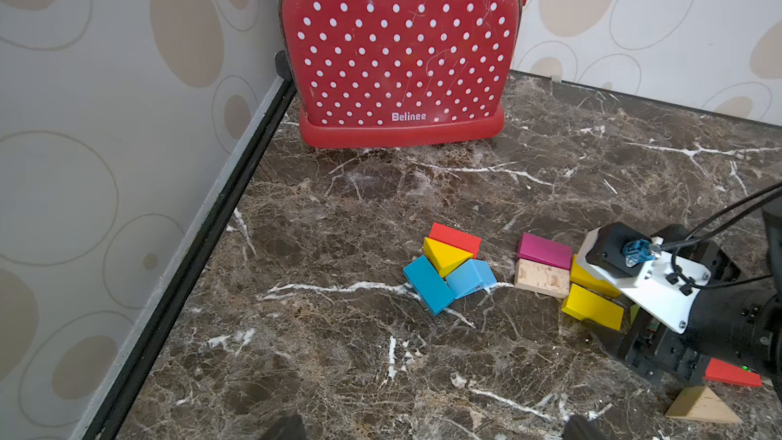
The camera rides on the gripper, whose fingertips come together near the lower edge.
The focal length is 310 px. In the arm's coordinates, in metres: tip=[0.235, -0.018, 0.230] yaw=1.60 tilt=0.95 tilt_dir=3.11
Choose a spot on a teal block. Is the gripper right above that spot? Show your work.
Teal block: pixel (420, 271)
Going straight down, the gripper lands at: (413, 429)
Gap right in the image ~ 0.005 m
Gap up in the image ~ 0.147 m
Image right, in the arm's axes = (cos(yaw), sin(yaw)) = (cos(1.60), sin(1.60)) = (-0.029, 1.000)
Image up, in the arm's axes = (-sin(yaw), cos(yaw)) = (-1.000, -0.029)
Move = gap right * image right + gap up * image up = 0.005 * (-0.029, 1.000) + 0.147 * (-1.000, -0.029) = (-0.147, 0.001) m
Goal = tip + move = (0.235, -0.018) + (-0.147, 0.001) = (0.088, -0.017) m
Length of the move = sqrt((-0.147)**2 + 0.001**2) = 0.147 m
Lined up (within 0.02 m)? 0.147 >= 0.02, so no
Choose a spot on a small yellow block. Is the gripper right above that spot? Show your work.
Small yellow block: pixel (584, 304)
Going straight down, the gripper lands at: (413, 429)
Gap right in the image ~ 0.187 m
Gap up in the image ~ 0.115 m
Image right, in the arm's axes = (cos(yaw), sin(yaw)) = (cos(1.60), sin(1.60)) = (-0.029, 1.000)
Image up, in the arm's axes = (-sin(yaw), cos(yaw)) = (-1.000, -0.029)
Move = gap right * image right + gap up * image up = 0.187 * (-0.029, 1.000) + 0.115 * (-1.000, -0.029) = (-0.120, 0.184) m
Goal = tip + move = (0.235, -0.018) + (-0.120, 0.184) = (0.115, 0.166) m
Length of the move = sqrt((-0.120)**2 + 0.184**2) = 0.220 m
Lined up (within 0.02 m)? 0.220 >= 0.02, so no
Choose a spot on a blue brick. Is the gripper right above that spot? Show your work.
Blue brick: pixel (472, 277)
Going straight down, the gripper lands at: (413, 429)
Gap right in the image ~ 0.062 m
Gap up in the image ~ 0.138 m
Image right, in the arm's axes = (cos(yaw), sin(yaw)) = (cos(1.60), sin(1.60)) = (-0.029, 1.000)
Image up, in the arm's axes = (-sin(yaw), cos(yaw)) = (-1.000, -0.029)
Move = gap right * image right + gap up * image up = 0.062 * (-0.029, 1.000) + 0.138 * (-1.000, -0.029) = (-0.140, 0.058) m
Goal = tip + move = (0.235, -0.018) + (-0.140, 0.058) = (0.095, 0.040) m
Length of the move = sqrt((-0.140)**2 + 0.058**2) = 0.152 m
Lined up (within 0.02 m)? 0.152 >= 0.02, so no
